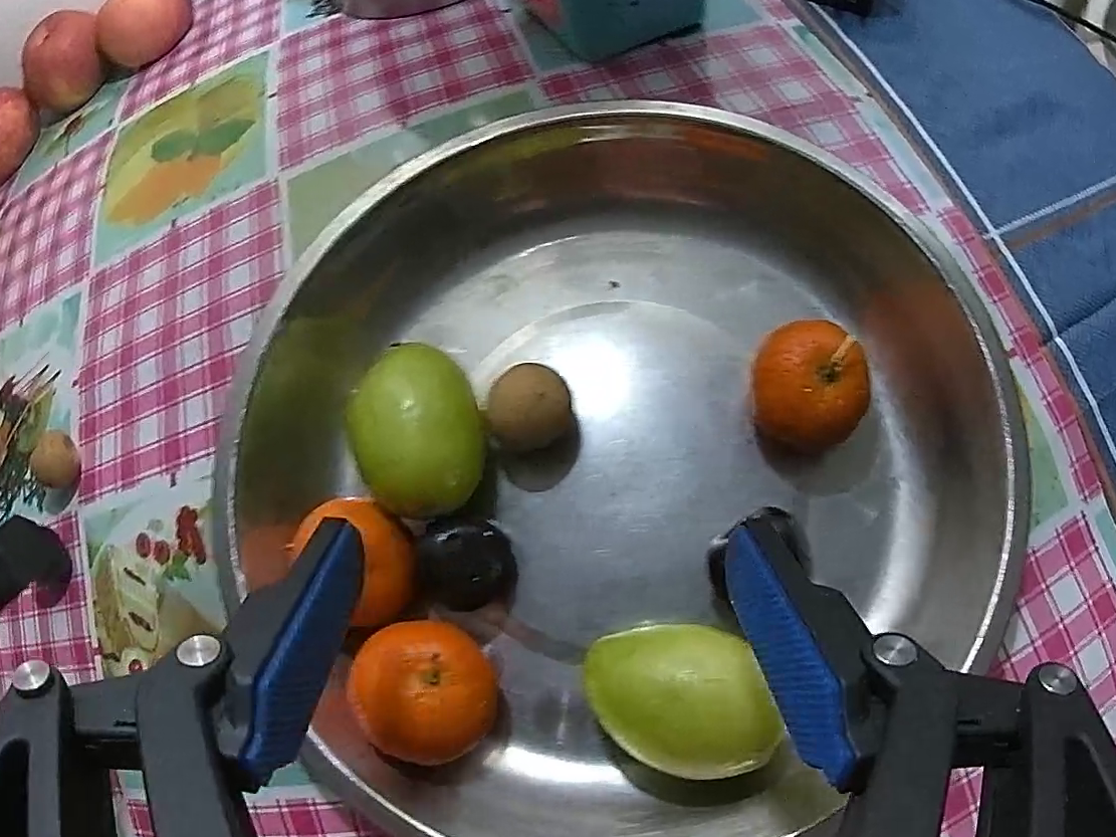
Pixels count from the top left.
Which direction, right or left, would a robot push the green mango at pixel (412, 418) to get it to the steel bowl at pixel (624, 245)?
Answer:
right
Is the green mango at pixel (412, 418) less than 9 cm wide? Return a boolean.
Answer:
true
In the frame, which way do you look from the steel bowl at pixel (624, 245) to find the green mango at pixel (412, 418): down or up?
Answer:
down
